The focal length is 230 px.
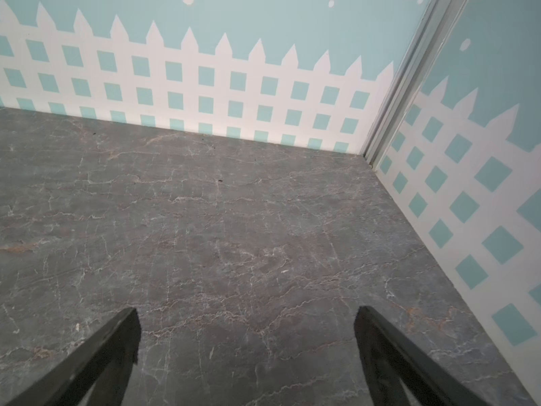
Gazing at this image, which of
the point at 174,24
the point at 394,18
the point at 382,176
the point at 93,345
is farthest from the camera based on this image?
the point at 382,176

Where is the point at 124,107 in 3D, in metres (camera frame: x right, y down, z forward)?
(-0.298, -0.182, 0.428)

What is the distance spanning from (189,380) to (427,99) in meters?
0.492

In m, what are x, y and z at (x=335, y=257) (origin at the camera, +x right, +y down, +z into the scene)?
(0.073, 0.059, 0.276)

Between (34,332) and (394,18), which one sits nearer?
(34,332)

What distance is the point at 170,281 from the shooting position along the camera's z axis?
0.691 feet

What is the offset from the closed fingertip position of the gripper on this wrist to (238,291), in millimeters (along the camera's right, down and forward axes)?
(-21, 32, 124)

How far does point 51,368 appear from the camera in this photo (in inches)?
5.80

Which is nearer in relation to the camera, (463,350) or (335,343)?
(335,343)

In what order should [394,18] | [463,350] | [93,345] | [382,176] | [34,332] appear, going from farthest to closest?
[382,176] > [394,18] > [463,350] > [34,332] > [93,345]

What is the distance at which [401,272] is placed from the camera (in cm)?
28.1

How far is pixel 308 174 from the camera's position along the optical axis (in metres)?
0.396

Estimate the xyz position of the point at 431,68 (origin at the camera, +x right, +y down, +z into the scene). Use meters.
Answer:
(0.266, -0.211, 0.400)

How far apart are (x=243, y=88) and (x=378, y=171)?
32.7 cm

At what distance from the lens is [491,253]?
298mm

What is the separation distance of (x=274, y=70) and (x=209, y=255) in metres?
0.340

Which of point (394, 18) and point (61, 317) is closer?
point (61, 317)

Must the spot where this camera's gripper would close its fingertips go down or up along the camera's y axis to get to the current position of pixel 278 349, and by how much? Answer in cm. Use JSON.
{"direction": "down", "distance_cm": 6.5}

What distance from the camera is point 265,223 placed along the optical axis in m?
0.292

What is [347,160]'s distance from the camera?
18.02 inches

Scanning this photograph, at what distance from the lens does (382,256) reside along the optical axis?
0.293 meters

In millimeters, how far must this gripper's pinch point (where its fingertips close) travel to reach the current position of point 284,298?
137

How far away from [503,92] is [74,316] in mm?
499

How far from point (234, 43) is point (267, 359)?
430 mm

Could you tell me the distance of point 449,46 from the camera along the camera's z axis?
1.221ft

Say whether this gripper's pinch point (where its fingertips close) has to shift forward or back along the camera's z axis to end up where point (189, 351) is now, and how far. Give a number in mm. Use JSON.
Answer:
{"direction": "forward", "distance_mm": 80}

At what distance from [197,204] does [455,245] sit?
354 mm
